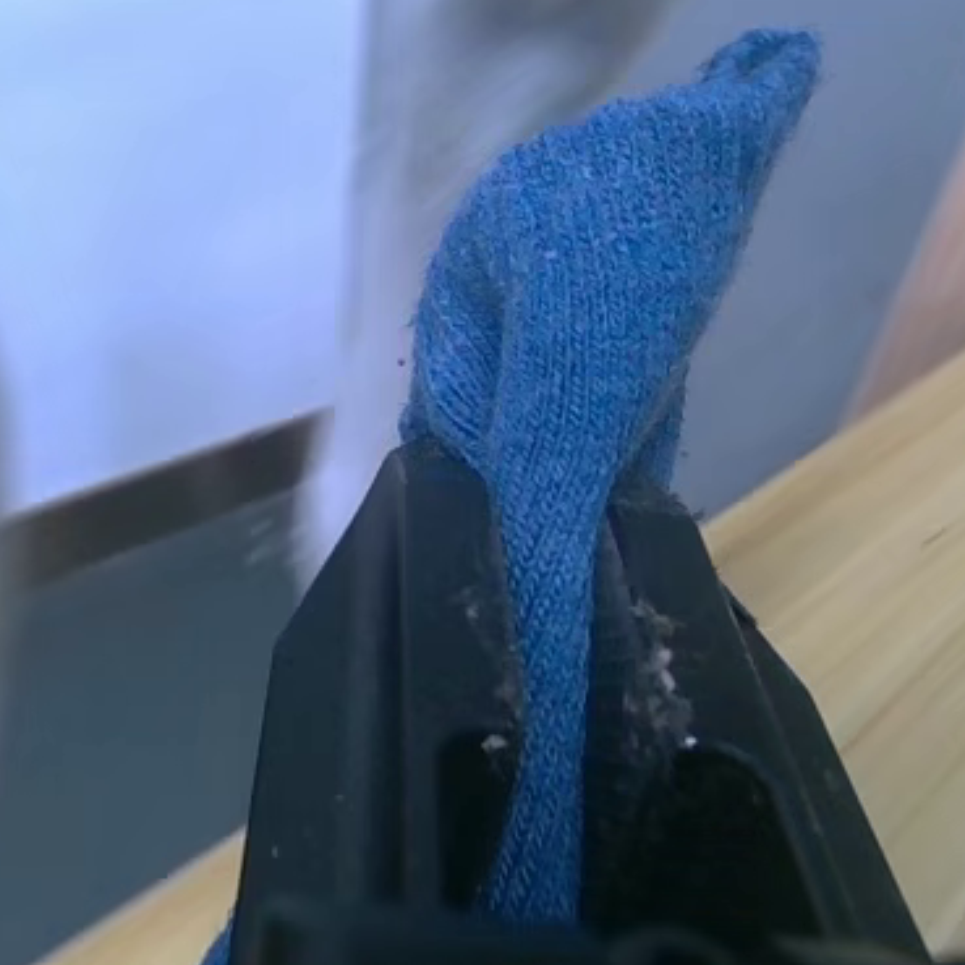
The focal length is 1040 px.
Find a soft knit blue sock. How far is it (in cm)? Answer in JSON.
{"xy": [589, 351], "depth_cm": 7.7}
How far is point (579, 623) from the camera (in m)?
0.07
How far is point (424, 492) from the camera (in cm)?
7.5
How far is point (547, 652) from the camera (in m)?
0.07
